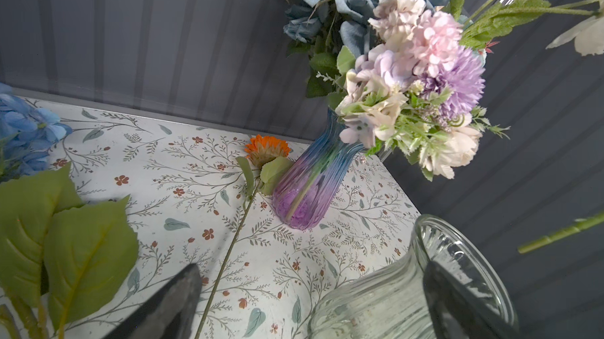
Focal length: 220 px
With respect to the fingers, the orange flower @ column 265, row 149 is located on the left.
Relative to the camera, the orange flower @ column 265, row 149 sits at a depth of 43.6 centimetres.
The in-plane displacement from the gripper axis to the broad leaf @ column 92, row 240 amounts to 23.1 centimetres left and 10.2 centimetres down.
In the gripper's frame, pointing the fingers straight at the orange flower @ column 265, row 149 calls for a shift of 8.4 centimetres left and 11.1 centimetres down.
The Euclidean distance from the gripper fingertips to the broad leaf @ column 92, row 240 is 27.6 centimetres.
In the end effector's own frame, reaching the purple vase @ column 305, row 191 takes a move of 0.6 centimetres left, 14.2 centimetres down and 24.1 centimetres forward.
